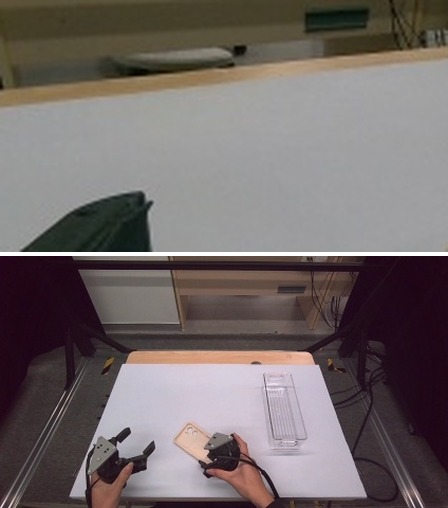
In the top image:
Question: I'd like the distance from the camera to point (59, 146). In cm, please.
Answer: 38.7 centimeters

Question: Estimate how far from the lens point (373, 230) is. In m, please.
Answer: 0.280 meters

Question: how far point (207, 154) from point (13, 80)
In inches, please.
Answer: 48.5 inches

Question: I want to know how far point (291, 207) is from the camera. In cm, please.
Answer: 30.6 centimeters

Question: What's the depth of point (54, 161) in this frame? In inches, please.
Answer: 14.5 inches

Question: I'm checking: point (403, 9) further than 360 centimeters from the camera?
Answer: no

